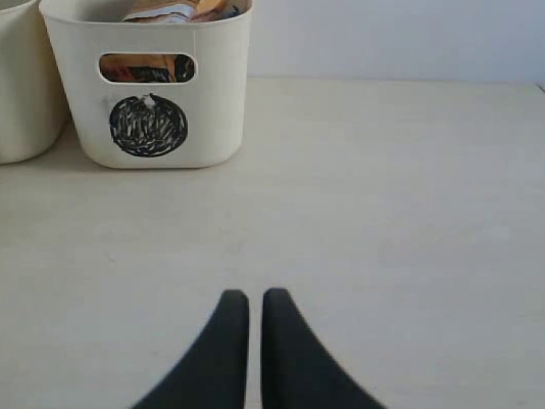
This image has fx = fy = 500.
Between the spot at pixel (401, 230) and the spot at pixel (220, 213), what's the distance? (in millimetres)
=> approx. 154 mm
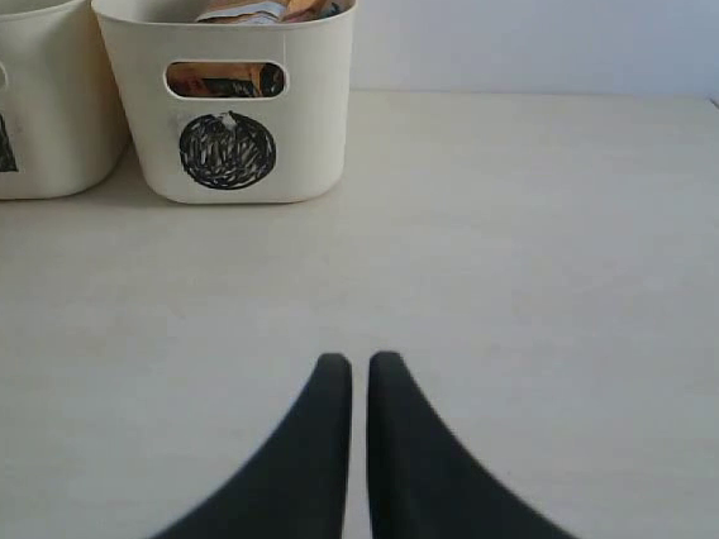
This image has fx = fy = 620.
Between the spot at pixel (420, 349) and the spot at pixel (322, 254), what's the distance? (in millimetres)
=> approx. 109 mm
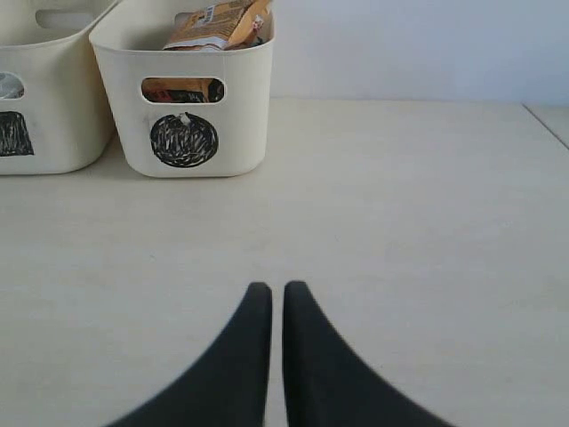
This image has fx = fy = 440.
Between the spot at pixel (126, 404) and the spot at pixel (43, 47), what's the distance? (in millimetres)
=> approx. 312 mm
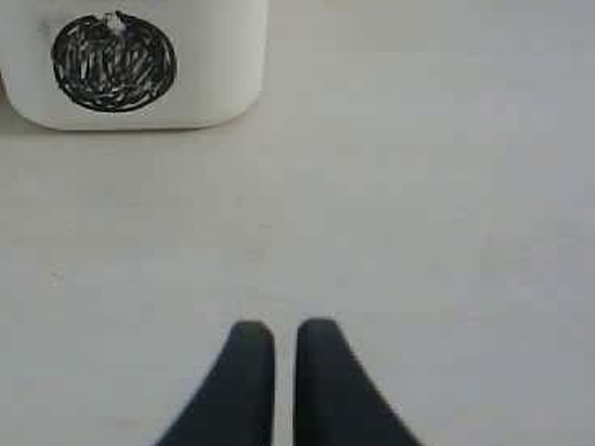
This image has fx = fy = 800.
Between the spot at pixel (547, 222) and the spot at pixel (420, 80), what's the distance? (in millimetres)
=> approx. 158 mm
